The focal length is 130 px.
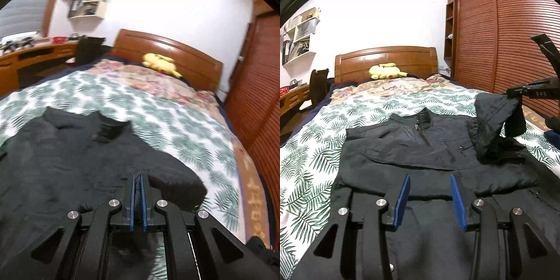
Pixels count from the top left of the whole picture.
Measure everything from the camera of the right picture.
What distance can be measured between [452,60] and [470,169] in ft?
5.348

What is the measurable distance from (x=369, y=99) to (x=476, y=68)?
106.9cm

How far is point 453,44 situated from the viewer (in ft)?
4.303

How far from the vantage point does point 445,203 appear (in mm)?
197

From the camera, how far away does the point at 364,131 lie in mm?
400

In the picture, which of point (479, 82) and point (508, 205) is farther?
point (479, 82)

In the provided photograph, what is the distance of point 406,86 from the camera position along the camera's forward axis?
125.5 cm

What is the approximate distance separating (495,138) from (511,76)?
90.2cm

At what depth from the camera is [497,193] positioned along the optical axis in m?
0.200

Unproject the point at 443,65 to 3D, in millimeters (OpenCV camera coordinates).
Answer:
(354, -1192, 1857)

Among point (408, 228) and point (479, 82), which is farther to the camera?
point (479, 82)

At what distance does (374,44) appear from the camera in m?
1.399

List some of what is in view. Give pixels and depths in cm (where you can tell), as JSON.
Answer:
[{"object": "sleeve", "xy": [497, 120], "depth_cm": 23.4}, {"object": "leaf-print bedspread", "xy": [299, 168]}]

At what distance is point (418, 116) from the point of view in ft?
1.491

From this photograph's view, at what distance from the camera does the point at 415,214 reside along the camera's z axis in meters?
0.180

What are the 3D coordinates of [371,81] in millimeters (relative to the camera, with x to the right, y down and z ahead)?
(-572, -668, 1342)

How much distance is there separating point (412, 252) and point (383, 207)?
0.118 m

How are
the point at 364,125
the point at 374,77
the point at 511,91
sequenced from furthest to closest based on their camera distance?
the point at 374,77 > the point at 364,125 > the point at 511,91
